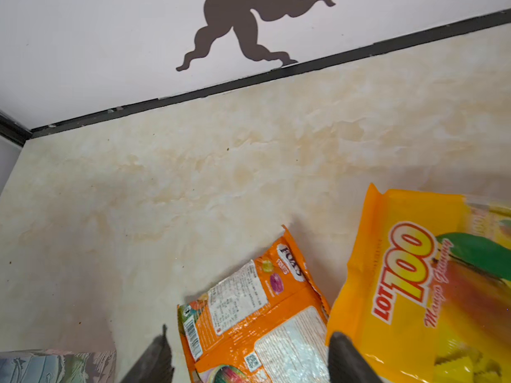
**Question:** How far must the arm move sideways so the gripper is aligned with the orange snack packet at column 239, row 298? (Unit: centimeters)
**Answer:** left by 0.5

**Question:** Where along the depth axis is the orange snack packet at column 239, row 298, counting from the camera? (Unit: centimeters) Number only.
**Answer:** 26.9

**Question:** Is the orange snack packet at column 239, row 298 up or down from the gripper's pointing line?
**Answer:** down

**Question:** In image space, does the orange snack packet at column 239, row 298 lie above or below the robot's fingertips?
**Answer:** above

